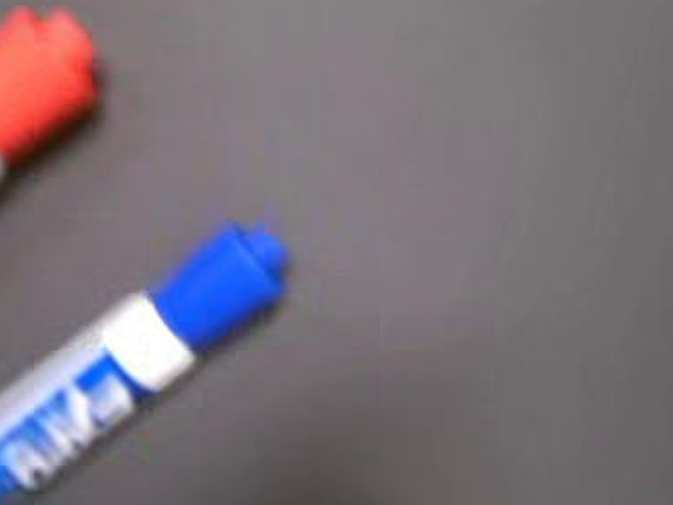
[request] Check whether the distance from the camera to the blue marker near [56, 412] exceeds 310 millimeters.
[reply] No
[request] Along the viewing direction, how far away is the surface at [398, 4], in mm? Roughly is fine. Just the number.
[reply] 140
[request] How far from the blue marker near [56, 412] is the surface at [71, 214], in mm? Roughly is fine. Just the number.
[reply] 46
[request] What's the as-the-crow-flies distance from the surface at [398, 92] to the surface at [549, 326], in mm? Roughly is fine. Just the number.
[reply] 62
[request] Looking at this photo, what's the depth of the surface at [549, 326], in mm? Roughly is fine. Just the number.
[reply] 149
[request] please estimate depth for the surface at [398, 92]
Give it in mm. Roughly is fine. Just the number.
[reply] 142
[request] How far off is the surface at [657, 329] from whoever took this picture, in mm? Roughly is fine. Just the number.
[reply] 149
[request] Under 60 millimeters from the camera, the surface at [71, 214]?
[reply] No
